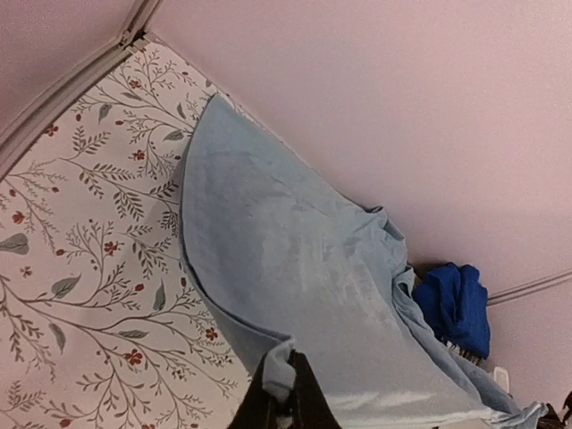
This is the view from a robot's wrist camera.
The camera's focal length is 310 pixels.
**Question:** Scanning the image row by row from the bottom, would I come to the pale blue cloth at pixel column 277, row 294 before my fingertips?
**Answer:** no

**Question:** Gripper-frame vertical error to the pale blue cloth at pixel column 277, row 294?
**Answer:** 157 mm down

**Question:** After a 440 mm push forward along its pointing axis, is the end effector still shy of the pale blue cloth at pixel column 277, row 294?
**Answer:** no

